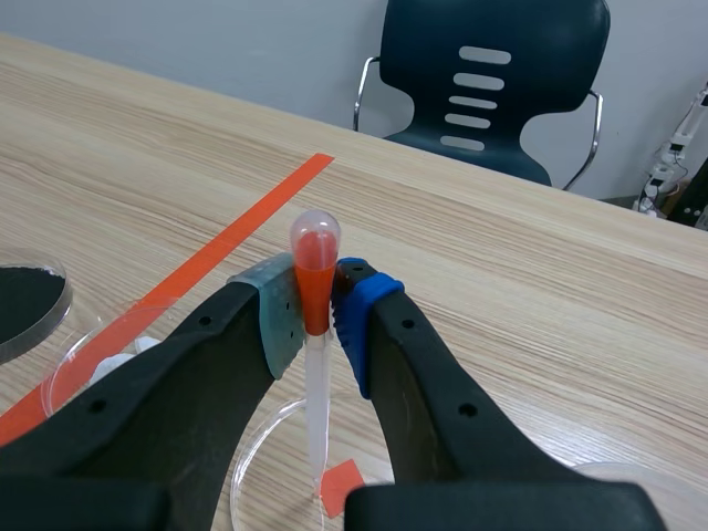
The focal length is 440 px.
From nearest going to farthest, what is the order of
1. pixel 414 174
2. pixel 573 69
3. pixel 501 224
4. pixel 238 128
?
1. pixel 501 224
2. pixel 414 174
3. pixel 238 128
4. pixel 573 69

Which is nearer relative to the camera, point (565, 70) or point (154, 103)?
point (154, 103)

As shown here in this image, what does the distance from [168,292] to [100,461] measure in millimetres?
239

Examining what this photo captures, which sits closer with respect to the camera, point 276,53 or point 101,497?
point 101,497

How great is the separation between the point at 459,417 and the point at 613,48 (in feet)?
4.687

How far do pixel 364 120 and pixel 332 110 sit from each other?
9.0cm

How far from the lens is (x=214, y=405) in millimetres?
82

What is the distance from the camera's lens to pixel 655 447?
0.228 m

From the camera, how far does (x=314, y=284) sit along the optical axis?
0.364ft

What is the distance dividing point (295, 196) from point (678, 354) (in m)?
0.300

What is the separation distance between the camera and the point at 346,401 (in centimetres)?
23.2

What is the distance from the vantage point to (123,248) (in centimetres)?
30.3

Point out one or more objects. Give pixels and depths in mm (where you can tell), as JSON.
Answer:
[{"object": "pipette", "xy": [313, 277], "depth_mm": 110}, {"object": "clear petri dish", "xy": [251, 448]}]

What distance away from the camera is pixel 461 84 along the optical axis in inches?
38.67

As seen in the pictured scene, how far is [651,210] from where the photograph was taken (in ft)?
4.994

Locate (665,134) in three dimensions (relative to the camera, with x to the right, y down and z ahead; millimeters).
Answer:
(970, -410, 1360)

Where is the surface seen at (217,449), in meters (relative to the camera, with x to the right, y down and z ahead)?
(-0.028, 0.036, 0.084)

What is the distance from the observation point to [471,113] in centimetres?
102.7
